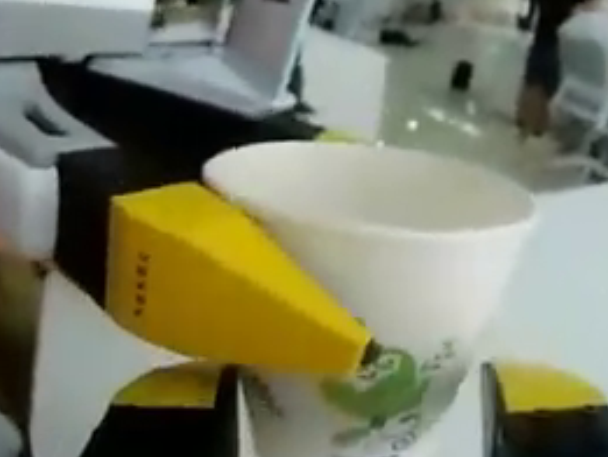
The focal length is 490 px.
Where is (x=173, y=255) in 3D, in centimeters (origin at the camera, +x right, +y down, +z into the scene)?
(-2.2, 0.5, 8.1)

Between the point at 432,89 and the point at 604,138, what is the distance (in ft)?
7.78

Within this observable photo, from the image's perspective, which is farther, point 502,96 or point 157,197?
point 502,96

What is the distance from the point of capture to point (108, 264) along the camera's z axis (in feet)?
0.29

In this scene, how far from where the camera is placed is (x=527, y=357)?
435mm

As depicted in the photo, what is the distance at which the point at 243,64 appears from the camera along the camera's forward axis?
2.511ft

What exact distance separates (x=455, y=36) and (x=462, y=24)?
152 mm

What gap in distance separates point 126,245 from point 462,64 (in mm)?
5272

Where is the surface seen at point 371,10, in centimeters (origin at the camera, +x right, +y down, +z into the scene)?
(70.3, -232.6, 490.3)

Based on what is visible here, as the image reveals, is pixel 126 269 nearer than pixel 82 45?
Yes

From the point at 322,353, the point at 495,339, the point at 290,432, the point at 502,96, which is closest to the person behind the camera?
the point at 322,353

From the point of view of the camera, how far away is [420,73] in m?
4.88

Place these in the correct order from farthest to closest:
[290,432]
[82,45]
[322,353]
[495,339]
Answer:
[495,339], [82,45], [290,432], [322,353]

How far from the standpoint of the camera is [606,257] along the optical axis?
60.2 centimetres

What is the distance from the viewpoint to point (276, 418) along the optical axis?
10.7 cm

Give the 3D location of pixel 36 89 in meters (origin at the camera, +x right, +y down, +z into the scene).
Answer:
(-0.074, -0.035, 0.118)

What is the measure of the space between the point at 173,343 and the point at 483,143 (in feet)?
12.02

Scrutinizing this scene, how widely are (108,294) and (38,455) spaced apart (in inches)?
12.26

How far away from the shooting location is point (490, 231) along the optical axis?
82 mm

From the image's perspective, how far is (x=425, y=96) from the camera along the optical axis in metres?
4.58

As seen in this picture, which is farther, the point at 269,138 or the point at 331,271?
the point at 269,138

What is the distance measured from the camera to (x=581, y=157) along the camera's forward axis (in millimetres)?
2886

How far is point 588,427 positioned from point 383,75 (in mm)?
2098
